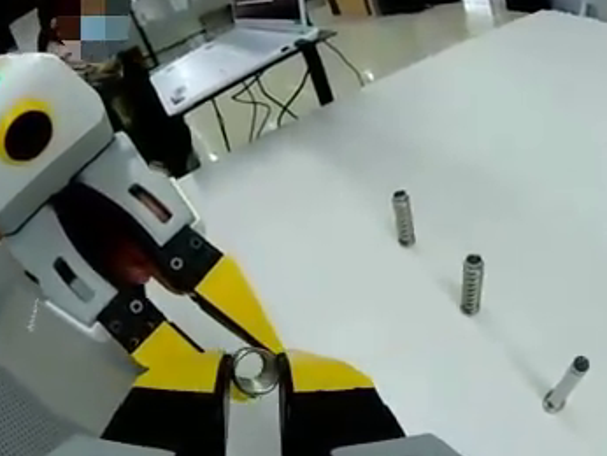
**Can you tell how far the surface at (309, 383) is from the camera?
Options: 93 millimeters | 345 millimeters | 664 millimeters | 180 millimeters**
93 millimeters

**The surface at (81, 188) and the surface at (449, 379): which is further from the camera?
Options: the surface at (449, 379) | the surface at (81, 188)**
the surface at (449, 379)

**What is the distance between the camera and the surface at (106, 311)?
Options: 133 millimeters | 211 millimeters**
133 millimeters

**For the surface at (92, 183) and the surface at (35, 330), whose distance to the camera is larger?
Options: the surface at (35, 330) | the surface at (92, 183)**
the surface at (35, 330)

